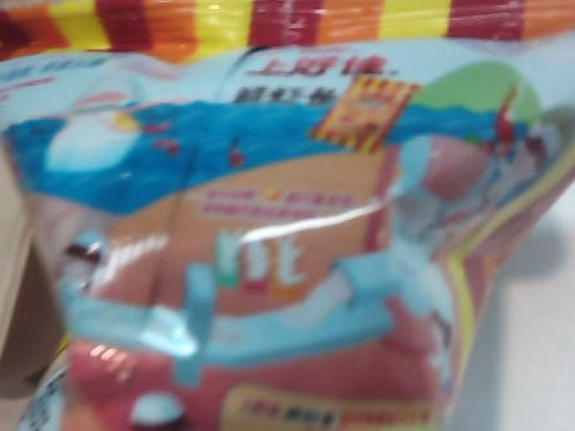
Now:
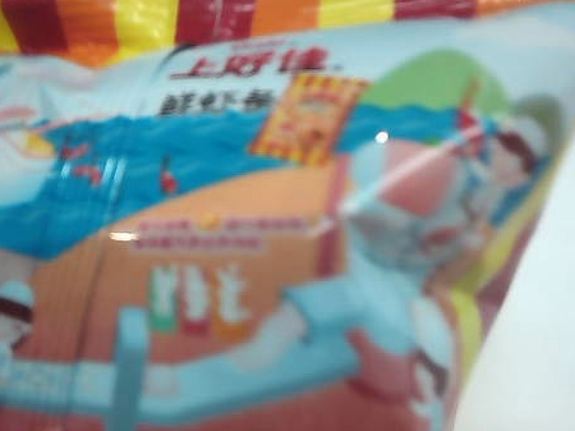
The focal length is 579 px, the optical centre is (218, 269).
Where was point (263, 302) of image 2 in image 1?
moved
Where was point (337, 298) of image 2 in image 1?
moved
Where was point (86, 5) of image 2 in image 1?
moved
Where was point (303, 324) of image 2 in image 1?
moved
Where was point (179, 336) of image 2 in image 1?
moved
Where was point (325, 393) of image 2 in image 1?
moved
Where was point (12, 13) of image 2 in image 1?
moved
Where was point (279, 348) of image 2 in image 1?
moved
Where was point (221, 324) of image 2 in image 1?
moved
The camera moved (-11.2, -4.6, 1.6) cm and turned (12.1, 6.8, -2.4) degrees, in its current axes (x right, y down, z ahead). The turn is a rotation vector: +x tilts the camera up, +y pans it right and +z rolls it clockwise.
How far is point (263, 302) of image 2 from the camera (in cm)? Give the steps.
Same point in image 1: it moved, so can't triangulate
Depth by eye ≈ 6.2 cm
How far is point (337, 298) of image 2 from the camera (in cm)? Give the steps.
Same point in image 1: it moved, so can't triangulate
Depth by eye ≈ 6.2 cm
